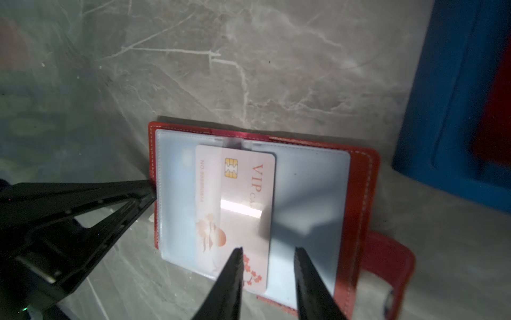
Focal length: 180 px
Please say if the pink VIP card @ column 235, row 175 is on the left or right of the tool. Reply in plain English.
Left for the pink VIP card @ column 235, row 175.
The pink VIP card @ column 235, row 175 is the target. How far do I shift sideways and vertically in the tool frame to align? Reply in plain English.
Move 1.9 centimetres to the left and 2.4 centimetres up.
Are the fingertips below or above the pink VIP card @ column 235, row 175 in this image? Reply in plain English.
The fingertips appear below the pink VIP card @ column 235, row 175 in the image.
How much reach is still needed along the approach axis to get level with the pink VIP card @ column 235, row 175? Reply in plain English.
That'd be 3.6 centimetres.
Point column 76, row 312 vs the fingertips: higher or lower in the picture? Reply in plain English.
Point column 76, row 312 is lower in the picture.
